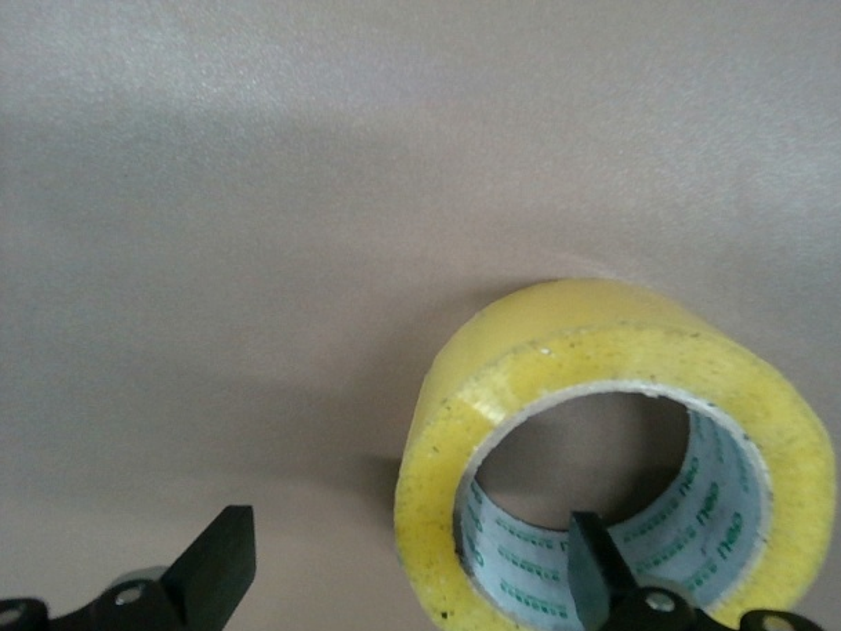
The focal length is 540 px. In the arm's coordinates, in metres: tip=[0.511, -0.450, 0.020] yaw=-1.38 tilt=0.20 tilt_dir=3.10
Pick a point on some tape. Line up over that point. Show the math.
Tape: at (606, 456)
Going straight down, the gripper lands at: (412, 539)
Gap right in the image ≈ 0.063 m
Gap up in the image ≈ 0.015 m
Image right, in the arm's axes = (cos(yaw), sin(yaw)) = (cos(-1.38), sin(-1.38)) = (0.190, -0.982)
Image up, in the arm's axes = (-sin(yaw), cos(yaw)) = (0.982, 0.190)
Move = gap right × image right + gap up × image up = 0.063 × (0.190, -0.982) + 0.015 × (0.982, 0.190) = (0.027, -0.059) m
New position = tip + move = (0.511, -0.450) + (0.027, -0.059) = (0.538, -0.509) m
Distance to move = √(0.027² + (-0.059)²) = 0.065 m
Lined up to begin with (within 0.02 m)? 0.065 ≥ 0.02, so no
